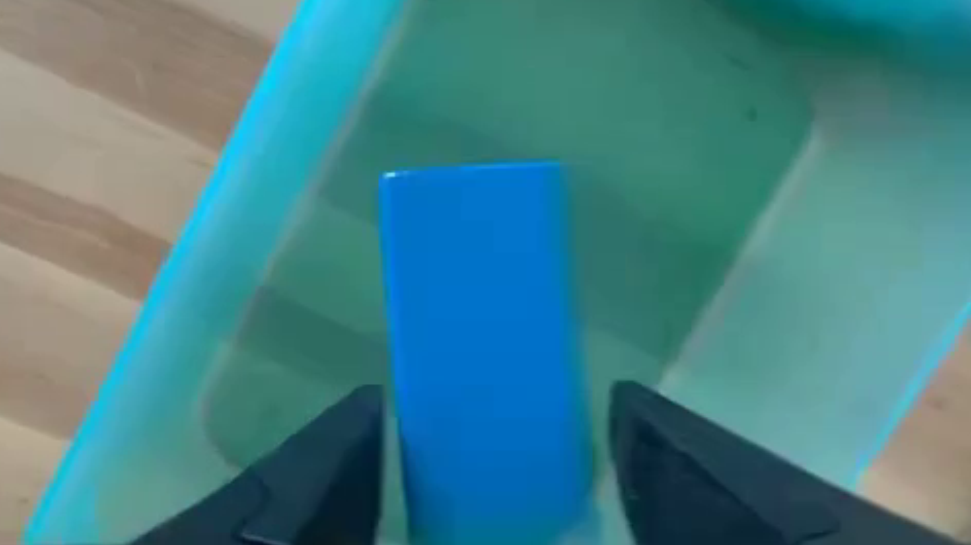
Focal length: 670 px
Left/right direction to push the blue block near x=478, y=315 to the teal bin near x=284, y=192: left.
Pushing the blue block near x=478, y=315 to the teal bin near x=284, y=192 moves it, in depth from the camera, farther
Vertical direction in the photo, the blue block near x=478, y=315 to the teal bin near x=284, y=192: up.
